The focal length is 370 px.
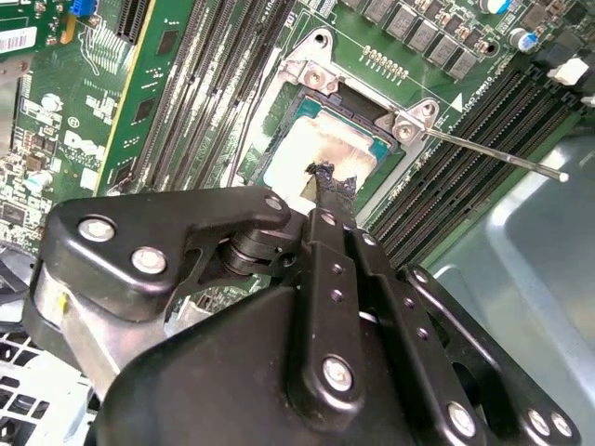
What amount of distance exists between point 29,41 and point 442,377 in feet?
0.522

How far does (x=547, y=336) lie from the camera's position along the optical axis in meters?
0.139

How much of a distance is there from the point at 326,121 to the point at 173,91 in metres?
0.067

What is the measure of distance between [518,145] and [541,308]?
0.074 metres

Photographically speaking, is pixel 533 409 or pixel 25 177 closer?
pixel 533 409

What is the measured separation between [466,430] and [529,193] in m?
0.152

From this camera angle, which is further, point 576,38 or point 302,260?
point 576,38

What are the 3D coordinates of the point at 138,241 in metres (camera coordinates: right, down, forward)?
(-0.031, 0.004, 0.072)

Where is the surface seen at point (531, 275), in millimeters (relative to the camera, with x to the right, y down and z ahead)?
(102, 24, 158)

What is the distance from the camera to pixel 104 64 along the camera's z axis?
15.7 centimetres

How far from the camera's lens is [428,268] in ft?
0.701

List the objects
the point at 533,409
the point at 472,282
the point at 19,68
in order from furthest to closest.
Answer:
the point at 472,282 > the point at 19,68 > the point at 533,409

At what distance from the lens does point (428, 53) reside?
147 mm

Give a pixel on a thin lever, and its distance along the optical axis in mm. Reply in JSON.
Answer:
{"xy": [494, 153], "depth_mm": 122}

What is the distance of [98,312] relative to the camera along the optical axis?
0.221 ft

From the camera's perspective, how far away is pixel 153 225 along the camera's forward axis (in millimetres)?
79

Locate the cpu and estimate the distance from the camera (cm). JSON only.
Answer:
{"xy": [305, 154], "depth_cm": 16.9}

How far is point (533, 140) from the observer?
0.166 m

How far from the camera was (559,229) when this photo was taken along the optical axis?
0.515 feet
